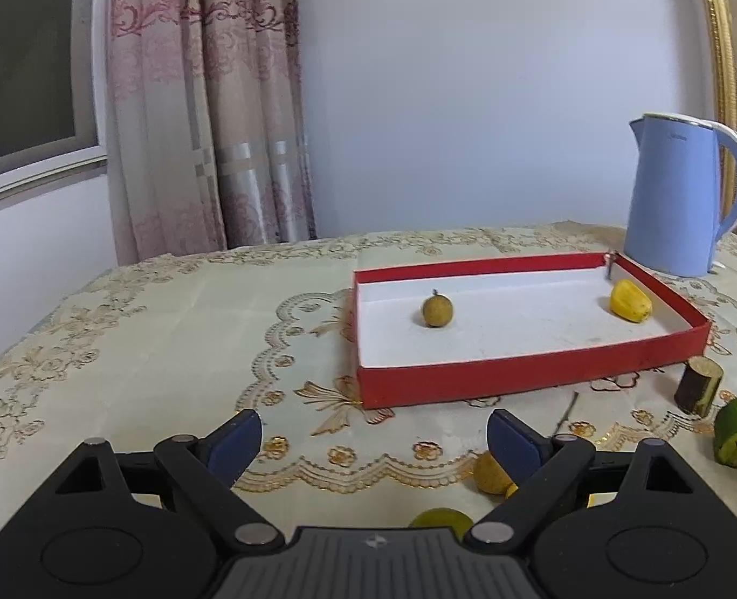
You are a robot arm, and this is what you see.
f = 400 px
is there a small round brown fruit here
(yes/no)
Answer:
Yes.
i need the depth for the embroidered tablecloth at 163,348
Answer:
It's roughly 37.2 centimeters from the lens.
